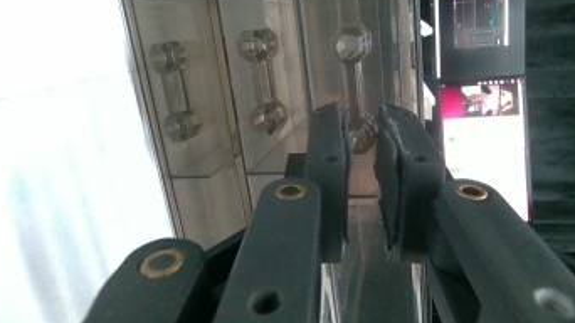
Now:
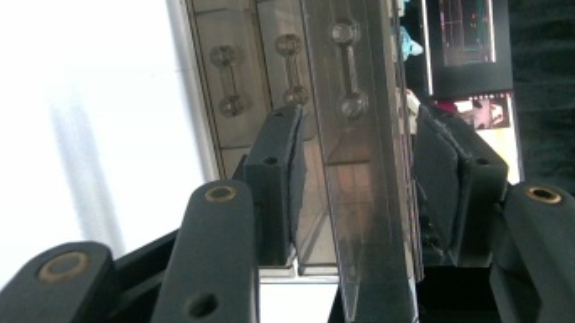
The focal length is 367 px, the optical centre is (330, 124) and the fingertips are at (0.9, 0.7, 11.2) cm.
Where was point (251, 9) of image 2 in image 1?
out of view
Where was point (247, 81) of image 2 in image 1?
[203, 92]
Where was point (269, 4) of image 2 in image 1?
out of view
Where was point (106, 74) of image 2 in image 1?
out of view
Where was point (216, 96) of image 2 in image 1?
[161, 110]
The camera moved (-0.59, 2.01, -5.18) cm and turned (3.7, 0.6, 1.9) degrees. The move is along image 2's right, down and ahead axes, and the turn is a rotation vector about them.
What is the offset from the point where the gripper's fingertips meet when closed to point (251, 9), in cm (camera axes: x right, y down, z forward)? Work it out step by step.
Same point in image 1: out of view, so can't triangulate
Estimated depth ≈ 17.9 cm
Right of the camera = (x − centre x) × depth ÷ focal length = (251 − 330) × 17.9 ÷ 367 = -3.9 cm
Down from the camera = (y − centre y) × depth ÷ focal length = (9 − 124) × 17.9 ÷ 367 = -5.6 cm
Offset = (right, down, depth) − fingertips = (-3.9, -5.6, 17.9) − (0.9, 0.7, 11.2) = (-4.8, -6.3, 6.7) cm
Would closing now pinch that exact spot? no
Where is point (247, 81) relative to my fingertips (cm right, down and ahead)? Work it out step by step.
Same point in image 1: (203, 92)
Lens distortion: small
Corrected for the turn = (203, 92) rotated by (-3.7, -0.6, -1.9) degrees = (198, 120)
Disparity in x = 198 − 247 = -49 px
Pixels from centre = 198 − 330 = -132 px
Depth = (focal length × move right − pixels from centre × move ahead) ÷ disparity = (367 × (-0.59) − (-132) × (-5.18)) ÷ (-49) = (-216.53 − 683.76) ÷ (-49) = -900.29 ÷ (-49) = 18.4 cm
Right of the camera = (x − centre x) × depth ÷ focal length = (247 − 330) × 18.4 ÷ 367 = -4.2 cm
Down from the camera = (y − centre y) × depth ÷ focal length = (81 − 124) × 18.4 ÷ 367 = -2.2 cm
Offset = (right, down, depth) − fingertips = (-4.2, -2.2, 18.4) − (0.9, 0.7, 11.2) = (-5.1, -2.9, 7.2) cm
Would closing now pinch that exact spot? no
